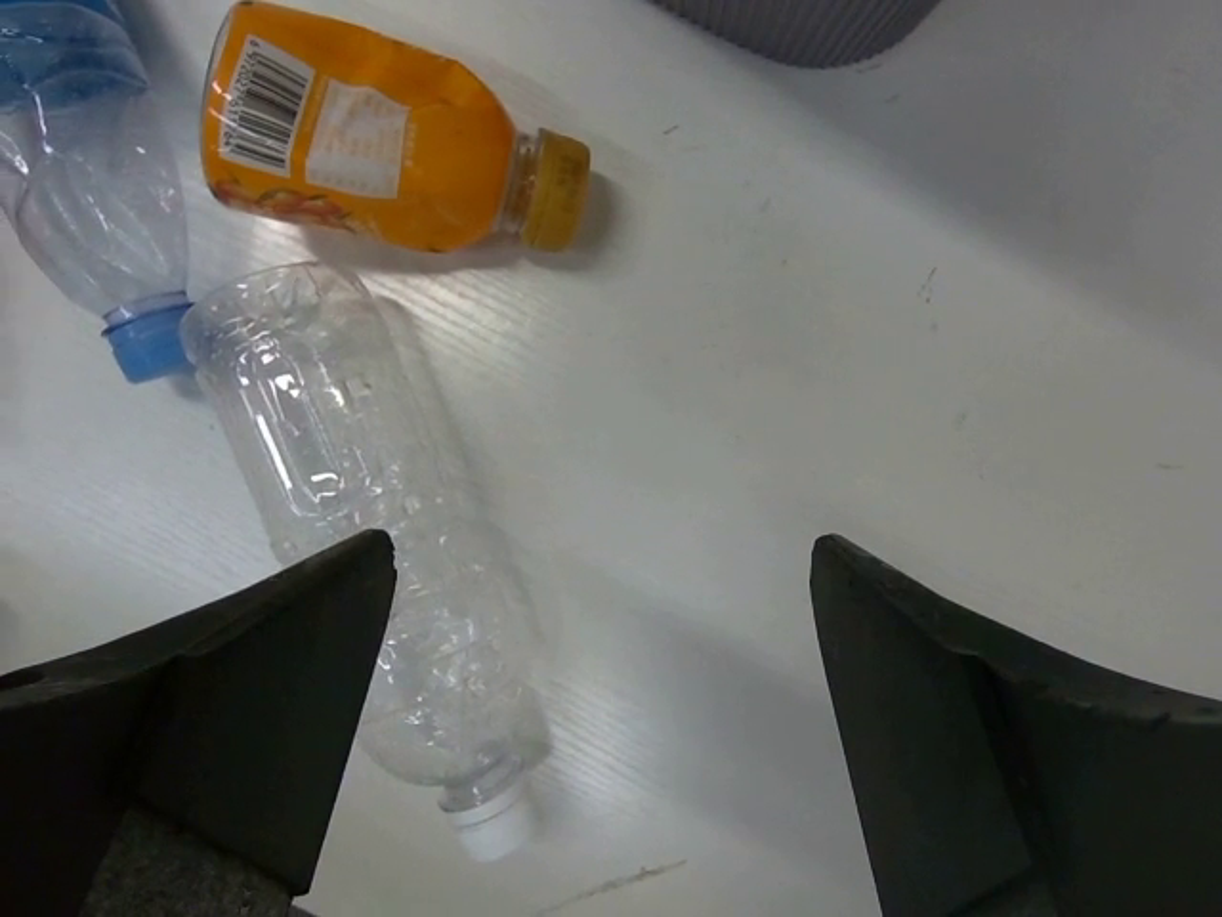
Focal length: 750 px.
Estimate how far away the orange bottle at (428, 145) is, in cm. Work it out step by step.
Real size: about 11.5 cm
Endpoints: (204, 96), (586, 181)
Apparent size = sqrt((586 - 204)^2 + (181 - 96)^2) = 391 px
Depth = focal length * real size / apparent size = 750 * 11.5 / 391 = 22.1 cm
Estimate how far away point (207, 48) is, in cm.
28.2
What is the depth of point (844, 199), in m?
0.29
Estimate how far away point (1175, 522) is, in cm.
29.7
